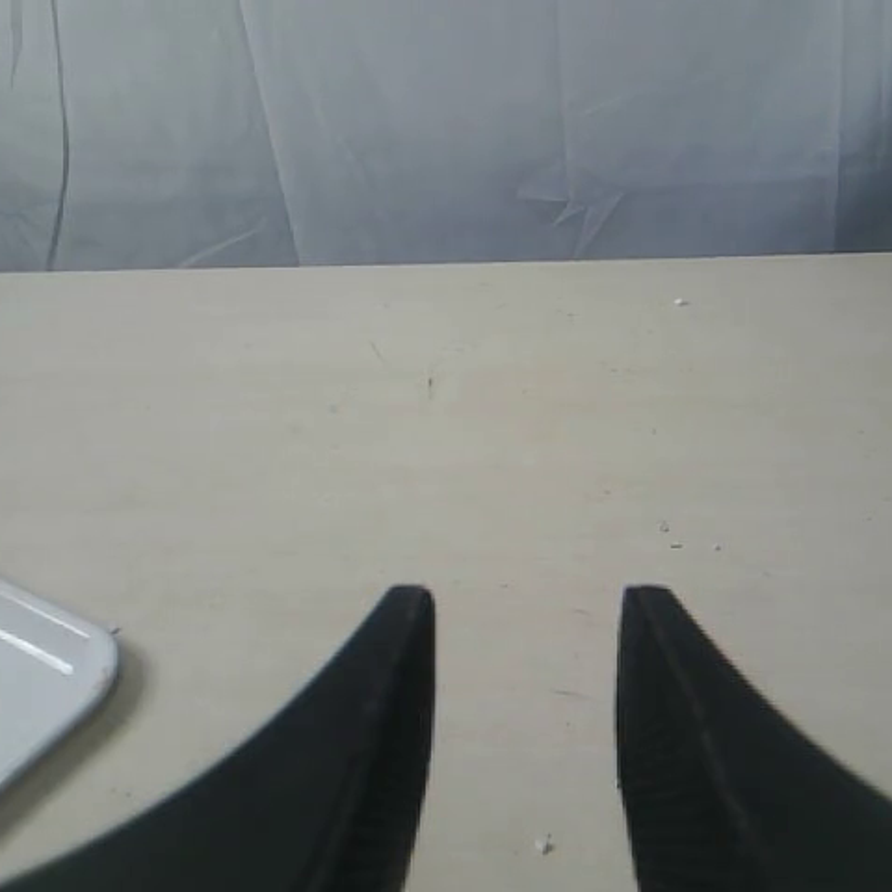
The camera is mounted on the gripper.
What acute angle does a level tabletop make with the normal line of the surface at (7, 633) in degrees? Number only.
86
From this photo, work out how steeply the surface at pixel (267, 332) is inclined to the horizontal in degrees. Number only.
0
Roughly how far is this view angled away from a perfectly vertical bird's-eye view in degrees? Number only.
56
